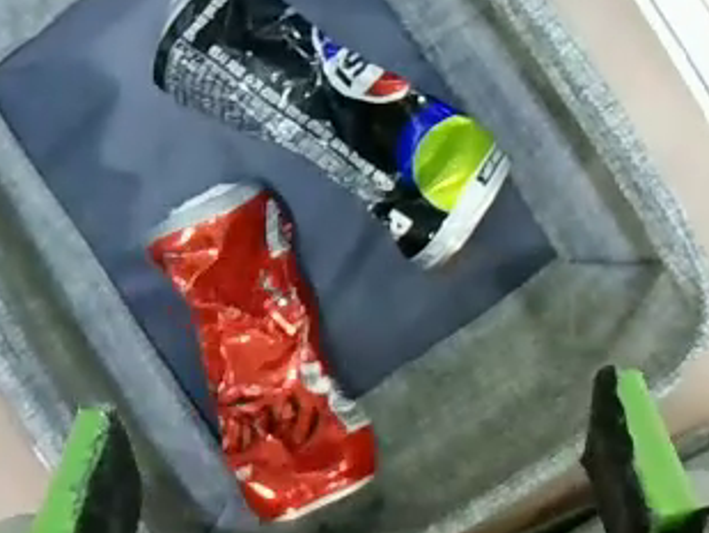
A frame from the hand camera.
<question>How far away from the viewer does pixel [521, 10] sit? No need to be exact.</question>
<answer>10 inches</answer>
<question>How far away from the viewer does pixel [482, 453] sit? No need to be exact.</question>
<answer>12 inches</answer>
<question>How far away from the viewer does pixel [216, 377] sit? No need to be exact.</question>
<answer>12 inches</answer>
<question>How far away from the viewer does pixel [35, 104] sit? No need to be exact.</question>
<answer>13 inches</answer>
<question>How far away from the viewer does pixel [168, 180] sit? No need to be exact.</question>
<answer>13 inches</answer>
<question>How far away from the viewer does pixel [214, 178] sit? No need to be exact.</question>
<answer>13 inches</answer>
